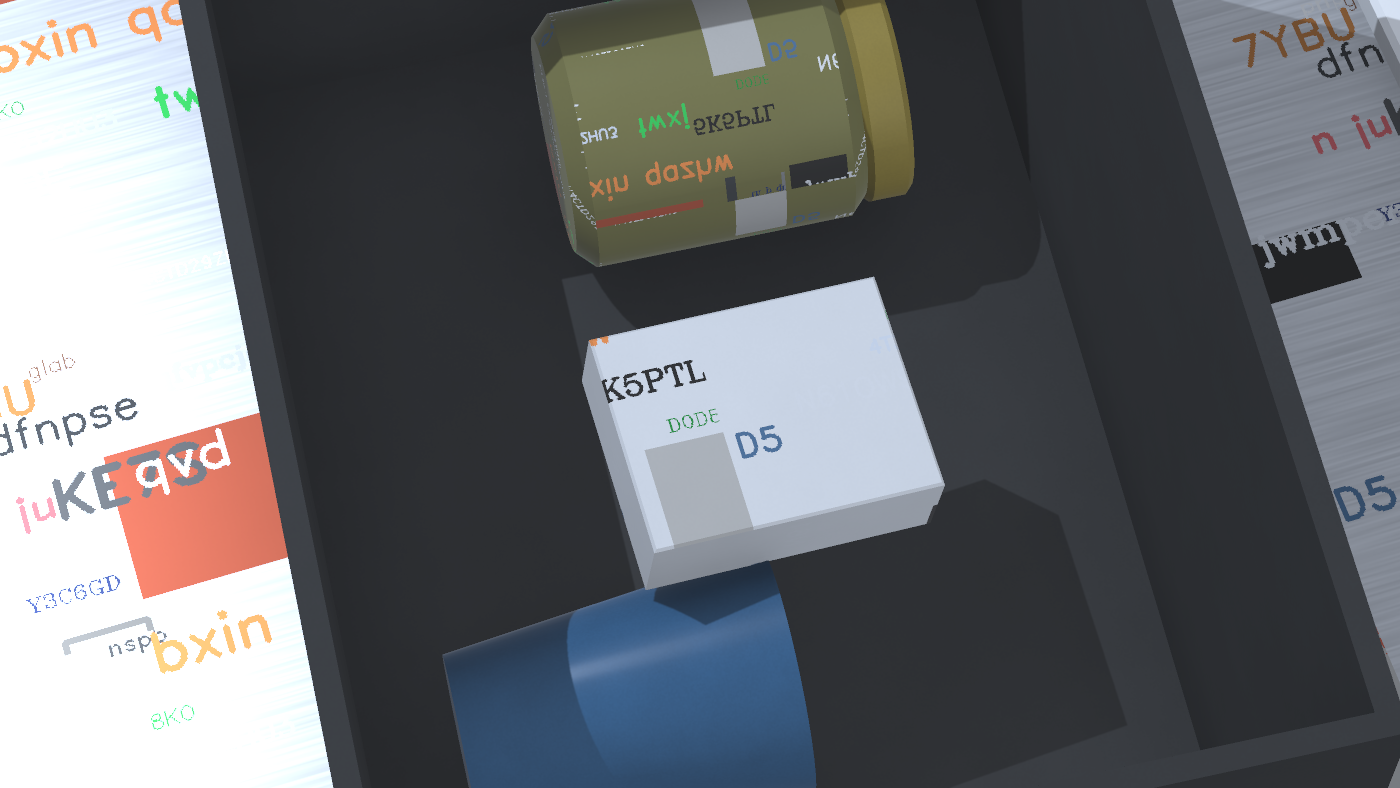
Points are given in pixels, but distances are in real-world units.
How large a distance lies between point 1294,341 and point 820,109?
0.17 metres

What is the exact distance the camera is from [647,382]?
3.840 feet

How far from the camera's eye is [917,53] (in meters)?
1.33

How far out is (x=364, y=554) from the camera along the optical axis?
1.25 metres

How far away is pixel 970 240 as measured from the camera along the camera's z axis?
1.30 meters

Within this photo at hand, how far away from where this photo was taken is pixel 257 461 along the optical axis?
1.27 metres

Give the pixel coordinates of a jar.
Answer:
[718,119]

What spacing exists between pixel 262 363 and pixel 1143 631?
328mm

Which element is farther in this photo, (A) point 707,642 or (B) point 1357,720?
(A) point 707,642

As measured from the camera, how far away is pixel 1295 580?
1.05 meters

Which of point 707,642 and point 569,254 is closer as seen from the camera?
point 707,642

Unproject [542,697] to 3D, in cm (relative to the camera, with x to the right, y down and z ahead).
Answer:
(-4.5, 8.7, 116.2)

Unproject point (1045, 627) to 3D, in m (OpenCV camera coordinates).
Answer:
(0.106, 0.072, 1.242)

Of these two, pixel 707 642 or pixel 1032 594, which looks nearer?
pixel 707 642

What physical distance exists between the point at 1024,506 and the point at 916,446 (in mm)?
100

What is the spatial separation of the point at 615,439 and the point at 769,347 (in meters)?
0.05

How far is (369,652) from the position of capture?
4.070 ft

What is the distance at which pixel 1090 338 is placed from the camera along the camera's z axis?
1263mm
